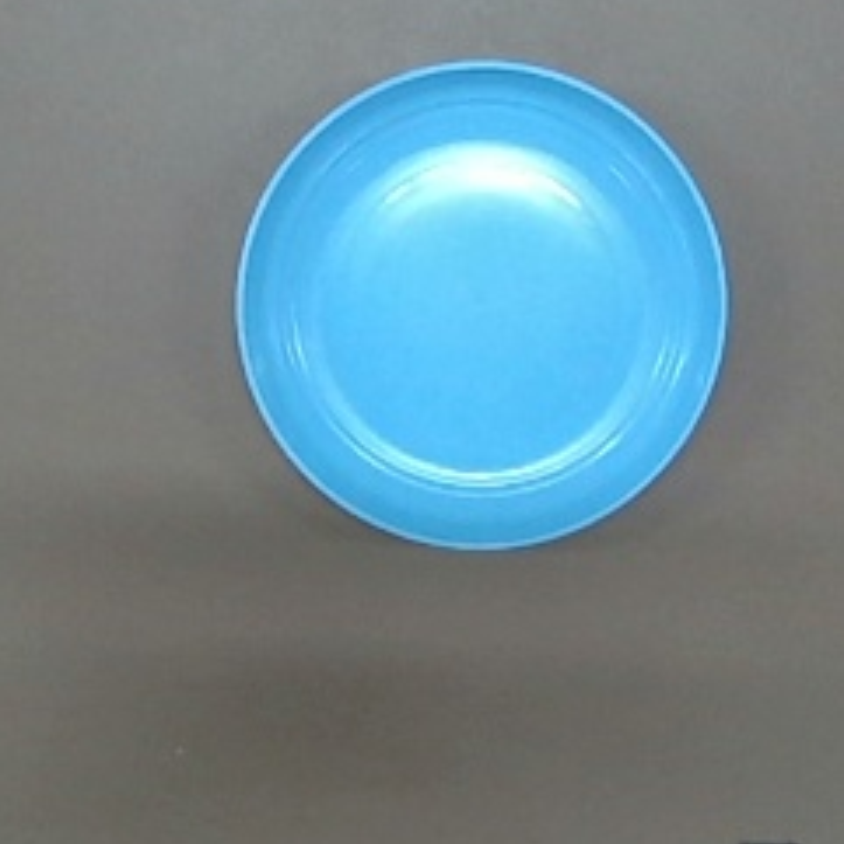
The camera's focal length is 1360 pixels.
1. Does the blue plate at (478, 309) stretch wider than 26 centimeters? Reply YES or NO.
NO
